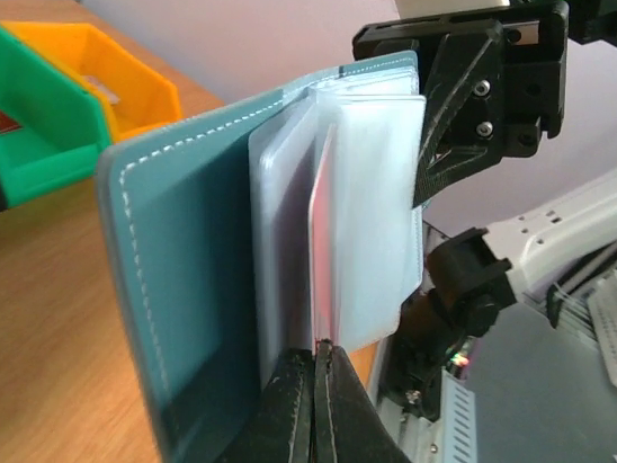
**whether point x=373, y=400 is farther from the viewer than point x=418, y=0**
yes

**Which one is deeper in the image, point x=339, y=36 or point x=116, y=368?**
point x=339, y=36

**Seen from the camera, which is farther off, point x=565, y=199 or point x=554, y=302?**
point x=554, y=302

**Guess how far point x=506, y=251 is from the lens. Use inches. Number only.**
16.9

